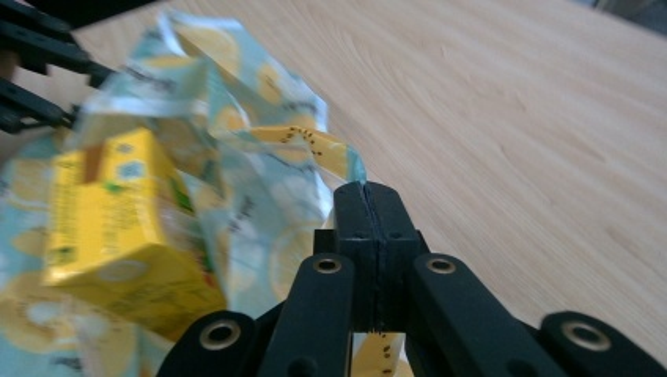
**Depth of the box seen at column 118, row 212 from the viewer? Report lengths in centimeters.**
12.9 centimeters.

**What distance separates the point at column 29, row 336 from the camera? Report lengths in centimeters.**
16.7 centimeters.

**Need depth of the point at column 512, row 38 from the camera. Report lengths in centimeters.**
35.9 centimeters.

**what is distance between the box seen at column 118, row 212 and the point at column 598, row 129
Report lengths in centimeters.**
34.1 centimeters.

**Please tell me the depth of the point at column 480, row 131 as seen from the camera. Report lengths in centimeters.**
28.6 centimeters.

